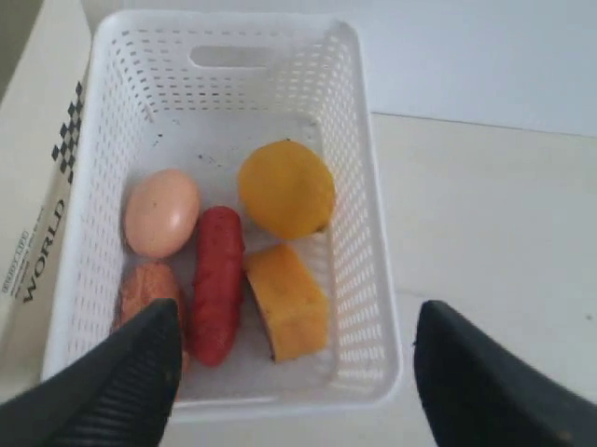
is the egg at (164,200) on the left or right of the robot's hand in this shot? left
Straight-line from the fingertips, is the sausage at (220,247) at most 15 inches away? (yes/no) yes
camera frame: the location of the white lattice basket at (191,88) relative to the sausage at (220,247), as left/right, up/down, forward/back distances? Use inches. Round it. 1 inch to the left, 4 inches up, 2 inches forward
